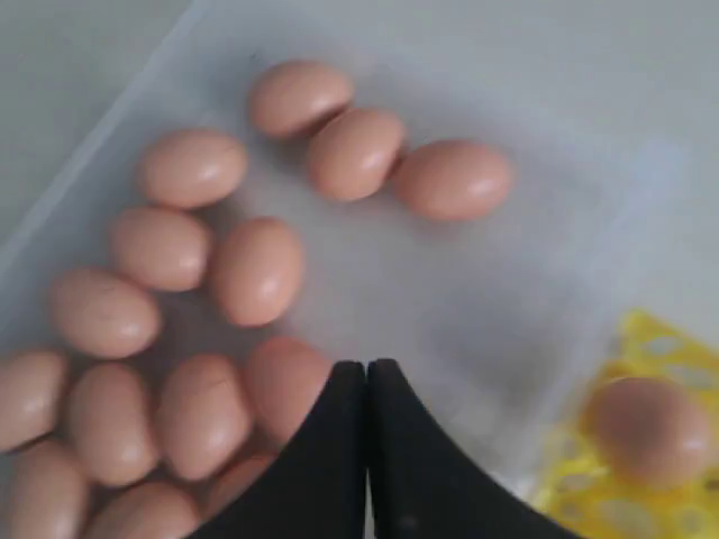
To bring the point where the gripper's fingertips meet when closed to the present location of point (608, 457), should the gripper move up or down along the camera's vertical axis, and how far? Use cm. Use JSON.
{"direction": "down", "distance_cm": 4.8}

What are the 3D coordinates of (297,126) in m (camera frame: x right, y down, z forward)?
(-0.032, -0.064, 0.289)

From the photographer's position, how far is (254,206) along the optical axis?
0.318 m

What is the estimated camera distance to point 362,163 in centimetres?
27.3

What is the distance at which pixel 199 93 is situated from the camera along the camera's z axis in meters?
0.340

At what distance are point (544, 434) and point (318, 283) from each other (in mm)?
137

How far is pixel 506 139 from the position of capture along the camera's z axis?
1.053 ft

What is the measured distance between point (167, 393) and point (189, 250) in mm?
70

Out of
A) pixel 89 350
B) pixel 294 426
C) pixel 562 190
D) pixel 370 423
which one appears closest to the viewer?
pixel 370 423

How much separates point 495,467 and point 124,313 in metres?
0.194

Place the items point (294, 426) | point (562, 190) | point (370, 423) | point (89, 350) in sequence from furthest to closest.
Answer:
point (562, 190)
point (89, 350)
point (294, 426)
point (370, 423)

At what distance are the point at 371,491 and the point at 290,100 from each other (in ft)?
0.718

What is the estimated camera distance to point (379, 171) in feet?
0.905

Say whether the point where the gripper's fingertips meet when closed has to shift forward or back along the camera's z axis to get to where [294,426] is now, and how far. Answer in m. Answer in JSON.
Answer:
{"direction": "forward", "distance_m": 0.112}

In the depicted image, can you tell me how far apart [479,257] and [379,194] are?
0.217 ft

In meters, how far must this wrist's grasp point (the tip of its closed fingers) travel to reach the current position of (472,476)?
0.048

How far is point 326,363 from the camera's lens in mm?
252

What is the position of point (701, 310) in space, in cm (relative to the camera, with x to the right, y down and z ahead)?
(17.6, 3.2, 28.6)

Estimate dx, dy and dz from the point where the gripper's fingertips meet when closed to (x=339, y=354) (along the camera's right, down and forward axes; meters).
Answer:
(-0.011, 0.022, 0.173)

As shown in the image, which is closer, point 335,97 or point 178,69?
point 335,97

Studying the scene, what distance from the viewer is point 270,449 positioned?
26.6 centimetres

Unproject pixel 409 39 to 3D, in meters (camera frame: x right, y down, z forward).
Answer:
(0.032, -0.129, 0.344)

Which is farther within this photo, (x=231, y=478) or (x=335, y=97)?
(x=335, y=97)

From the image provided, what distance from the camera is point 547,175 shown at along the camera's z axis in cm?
31.3

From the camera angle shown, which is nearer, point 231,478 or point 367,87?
point 231,478

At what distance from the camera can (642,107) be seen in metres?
0.322

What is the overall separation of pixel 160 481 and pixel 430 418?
222mm
